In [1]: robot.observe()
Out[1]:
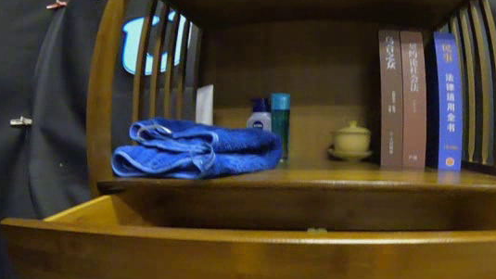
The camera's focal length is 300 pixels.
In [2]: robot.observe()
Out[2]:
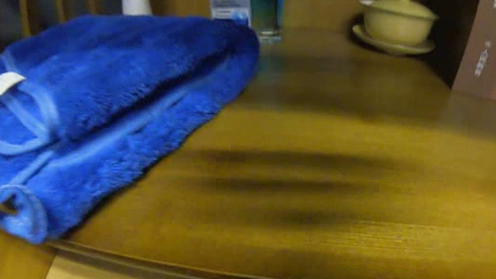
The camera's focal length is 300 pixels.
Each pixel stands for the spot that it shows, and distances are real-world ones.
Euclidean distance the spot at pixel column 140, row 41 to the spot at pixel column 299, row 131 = 11 centimeters
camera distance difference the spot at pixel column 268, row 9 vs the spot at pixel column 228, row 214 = 17 centimeters
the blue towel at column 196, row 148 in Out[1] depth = 34 centimeters
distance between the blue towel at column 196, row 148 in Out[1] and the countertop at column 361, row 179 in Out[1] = 18 centimeters
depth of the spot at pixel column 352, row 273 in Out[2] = 9 centimeters
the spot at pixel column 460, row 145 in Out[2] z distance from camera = 15 centimeters
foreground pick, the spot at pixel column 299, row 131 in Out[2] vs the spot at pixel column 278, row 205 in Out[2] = The spot at pixel column 278, row 205 in Out[2]
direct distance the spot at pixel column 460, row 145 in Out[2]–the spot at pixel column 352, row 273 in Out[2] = 12 centimeters
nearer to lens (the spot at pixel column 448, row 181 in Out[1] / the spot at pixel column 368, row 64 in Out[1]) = The spot at pixel column 448, row 181 in Out[1]
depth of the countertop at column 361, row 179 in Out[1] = 29 centimeters
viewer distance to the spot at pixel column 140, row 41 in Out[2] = 16 centimeters
